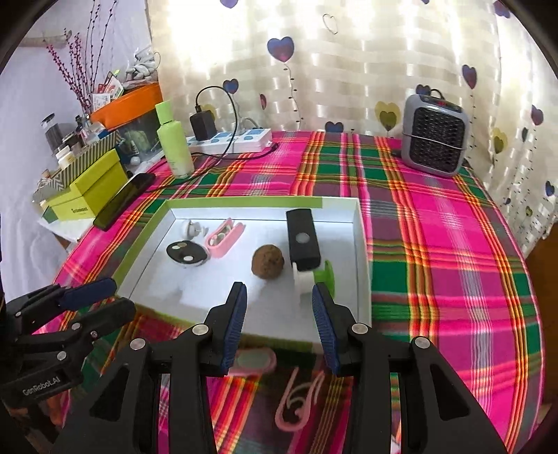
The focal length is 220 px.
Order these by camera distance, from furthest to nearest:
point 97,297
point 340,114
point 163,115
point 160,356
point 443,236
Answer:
point 340,114 > point 163,115 > point 443,236 > point 97,297 > point 160,356

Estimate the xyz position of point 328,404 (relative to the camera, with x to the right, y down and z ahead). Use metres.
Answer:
(0.036, 0.121, 0.115)

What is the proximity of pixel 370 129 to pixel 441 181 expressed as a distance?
24.4 cm

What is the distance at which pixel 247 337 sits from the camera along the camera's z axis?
0.14m

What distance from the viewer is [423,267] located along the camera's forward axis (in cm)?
18.0

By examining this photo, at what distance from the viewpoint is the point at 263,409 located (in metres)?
0.12

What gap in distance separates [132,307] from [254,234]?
0.15 m

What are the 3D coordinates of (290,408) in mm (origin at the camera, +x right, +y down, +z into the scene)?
(9, 114, 107)

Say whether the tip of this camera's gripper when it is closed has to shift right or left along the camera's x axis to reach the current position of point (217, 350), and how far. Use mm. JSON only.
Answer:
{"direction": "left", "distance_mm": 24}

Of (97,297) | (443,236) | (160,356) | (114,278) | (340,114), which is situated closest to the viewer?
(160,356)

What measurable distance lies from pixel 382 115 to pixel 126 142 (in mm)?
700

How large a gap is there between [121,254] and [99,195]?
0.761 ft

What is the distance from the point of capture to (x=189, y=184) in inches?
13.88

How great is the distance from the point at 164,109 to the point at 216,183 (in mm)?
169

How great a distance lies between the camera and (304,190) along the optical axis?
28.8 cm

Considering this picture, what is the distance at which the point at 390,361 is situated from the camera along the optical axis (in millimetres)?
62

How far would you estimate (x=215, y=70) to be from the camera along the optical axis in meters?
0.43

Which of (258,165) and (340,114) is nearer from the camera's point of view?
(258,165)

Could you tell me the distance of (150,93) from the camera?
1.337 ft

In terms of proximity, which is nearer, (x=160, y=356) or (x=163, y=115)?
(x=160, y=356)

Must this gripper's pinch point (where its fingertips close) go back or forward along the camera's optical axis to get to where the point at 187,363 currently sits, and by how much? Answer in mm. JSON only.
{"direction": "back", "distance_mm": 70}

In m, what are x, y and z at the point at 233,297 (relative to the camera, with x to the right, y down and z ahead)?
(-0.022, 0.031, 0.102)

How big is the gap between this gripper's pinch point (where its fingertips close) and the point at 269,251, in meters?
0.06

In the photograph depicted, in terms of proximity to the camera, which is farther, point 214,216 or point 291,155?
point 291,155

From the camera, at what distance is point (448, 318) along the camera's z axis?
0.14 m

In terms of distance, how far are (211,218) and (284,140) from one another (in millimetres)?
266

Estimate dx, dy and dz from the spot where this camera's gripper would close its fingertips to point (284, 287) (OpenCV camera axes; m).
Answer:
(0.005, 0.011, 0.061)
